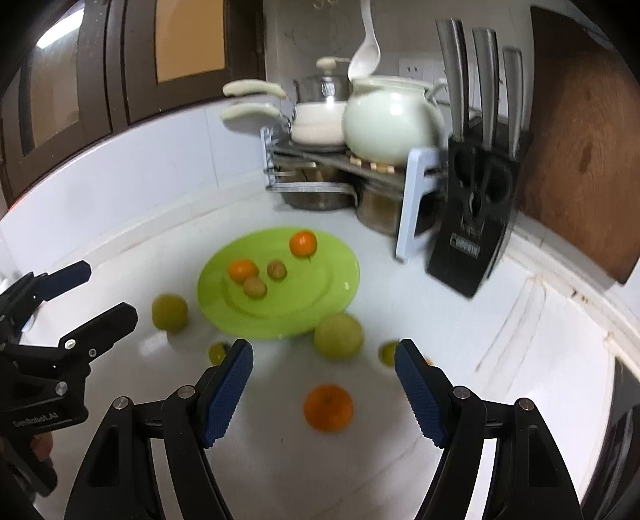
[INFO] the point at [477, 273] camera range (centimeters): 27.0
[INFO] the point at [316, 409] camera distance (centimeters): 17.3
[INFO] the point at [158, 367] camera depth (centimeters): 22.5
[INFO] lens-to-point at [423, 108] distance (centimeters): 24.2
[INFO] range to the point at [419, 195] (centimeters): 28.1
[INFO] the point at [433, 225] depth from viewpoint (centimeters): 38.4
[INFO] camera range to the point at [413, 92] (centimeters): 23.3
